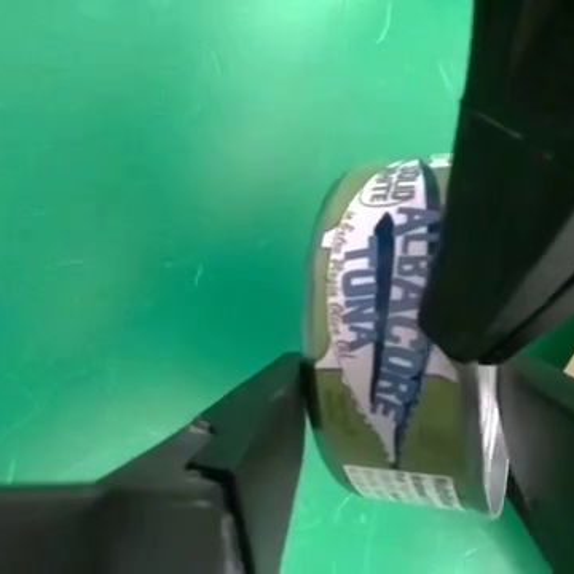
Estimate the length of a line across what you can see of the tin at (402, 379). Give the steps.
Physical size ≈ 6.7 cm
Opposite edges: (379, 165), (416, 503)
Apparent size = √((416 − 379)² + (503 − 165)²) = 340 px
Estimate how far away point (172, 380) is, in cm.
15.9
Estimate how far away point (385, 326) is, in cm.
9.1
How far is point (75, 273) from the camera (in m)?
0.144
